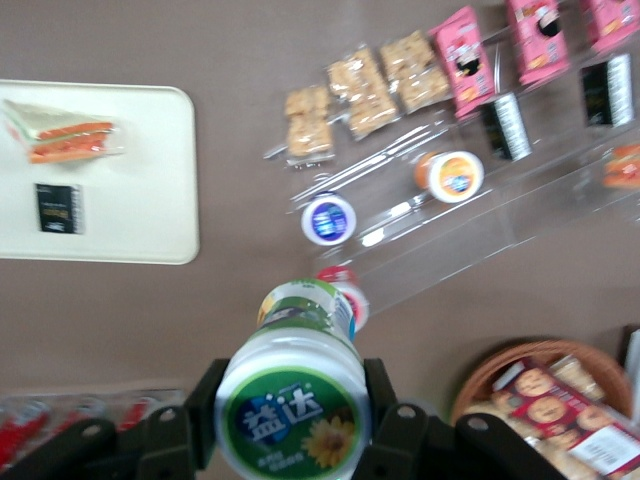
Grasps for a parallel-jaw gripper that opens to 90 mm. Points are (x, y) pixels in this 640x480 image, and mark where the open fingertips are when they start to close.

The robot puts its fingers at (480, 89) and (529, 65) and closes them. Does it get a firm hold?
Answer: No

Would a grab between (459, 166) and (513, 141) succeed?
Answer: No

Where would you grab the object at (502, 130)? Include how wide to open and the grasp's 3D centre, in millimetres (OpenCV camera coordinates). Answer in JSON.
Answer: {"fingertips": [[474, 131], [525, 115]], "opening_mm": 63, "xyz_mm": [210, -140, 458]}

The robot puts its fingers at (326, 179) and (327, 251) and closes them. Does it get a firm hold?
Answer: Yes

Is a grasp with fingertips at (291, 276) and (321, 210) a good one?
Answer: No

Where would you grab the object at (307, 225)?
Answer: [[295, 219], [361, 213]]

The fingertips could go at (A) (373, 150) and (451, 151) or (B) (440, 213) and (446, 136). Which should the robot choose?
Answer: B

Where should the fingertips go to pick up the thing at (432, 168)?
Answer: [[438, 207], [455, 143]]

